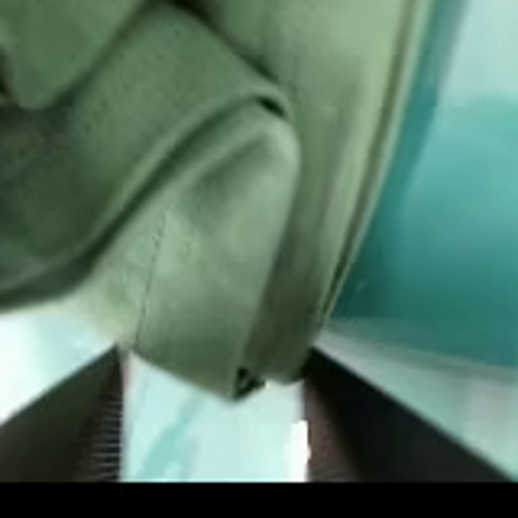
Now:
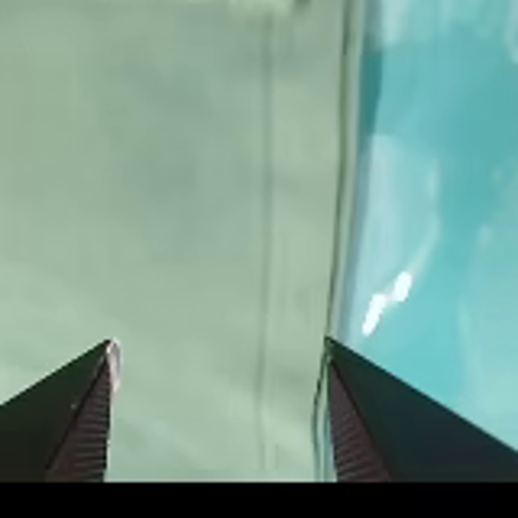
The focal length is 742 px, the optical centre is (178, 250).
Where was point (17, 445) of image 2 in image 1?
on the gripper
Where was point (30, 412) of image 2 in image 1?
on the gripper
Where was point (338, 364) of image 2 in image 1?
on the gripper
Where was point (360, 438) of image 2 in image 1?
on the gripper
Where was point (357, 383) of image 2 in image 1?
on the gripper
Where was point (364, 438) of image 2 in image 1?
on the gripper
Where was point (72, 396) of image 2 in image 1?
on the gripper
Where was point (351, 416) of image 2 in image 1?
on the gripper
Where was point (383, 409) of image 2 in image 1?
on the gripper
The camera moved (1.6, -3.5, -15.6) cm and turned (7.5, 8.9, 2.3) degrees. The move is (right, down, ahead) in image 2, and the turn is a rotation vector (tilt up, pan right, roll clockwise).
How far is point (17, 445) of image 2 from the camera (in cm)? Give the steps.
Match in image 1: it moves with the camera, so can't triangulate
Depth: about 13.9 cm
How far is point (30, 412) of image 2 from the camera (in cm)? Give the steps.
Match in image 1: it moves with the camera, so can't triangulate
Depth: about 15.3 cm
